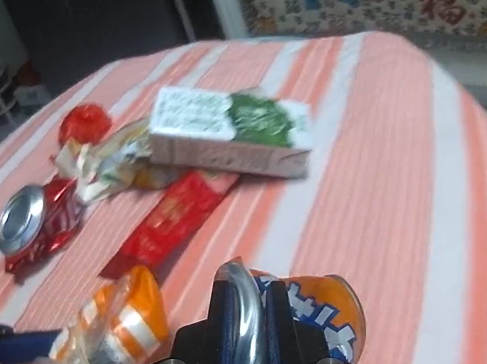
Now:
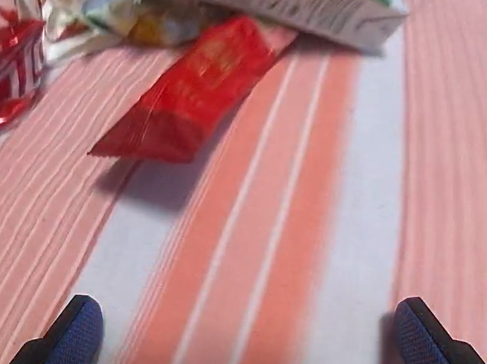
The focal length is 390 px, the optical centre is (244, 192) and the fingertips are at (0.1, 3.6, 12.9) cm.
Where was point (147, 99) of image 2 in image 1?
[127, 252]
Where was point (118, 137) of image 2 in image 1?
[111, 268]
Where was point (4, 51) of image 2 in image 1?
[52, 206]
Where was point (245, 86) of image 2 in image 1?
[194, 224]
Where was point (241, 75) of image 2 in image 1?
[190, 218]
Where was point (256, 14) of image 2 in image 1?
[204, 167]
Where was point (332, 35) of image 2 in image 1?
[262, 172]
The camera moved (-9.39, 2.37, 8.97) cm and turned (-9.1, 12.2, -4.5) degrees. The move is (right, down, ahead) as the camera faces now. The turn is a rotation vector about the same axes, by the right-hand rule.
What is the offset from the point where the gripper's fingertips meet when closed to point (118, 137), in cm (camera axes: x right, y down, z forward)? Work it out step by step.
In image 1: (111, 268)
Lens distortion: too large to triangulate
Depth ≈ 13.0 cm
Right of the camera ≈ -4.4 cm
Down from the camera ≈ -1.9 cm
Offset = (right, down, depth) − fingertips = (-4.4, -1.9, 13.0) − (0.1, 3.6, 12.9) = (-4.5, -5.5, 0.1) cm
Is that point where the fingertips would close? no
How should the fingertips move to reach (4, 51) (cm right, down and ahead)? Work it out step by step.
In image 1: (52, 206)
Lens distortion: too large to triangulate
Depth ≈ 15.5 cm
Right of the camera ≈ -11.8 cm
Down from the camera ≈ -7.0 cm
Offset = (right, down, depth) − fingertips = (-11.8, -7.0, 15.5) − (0.1, 3.6, 12.9) = (-11.9, -10.6, 2.6) cm
Is that point where the fingertips would close? no
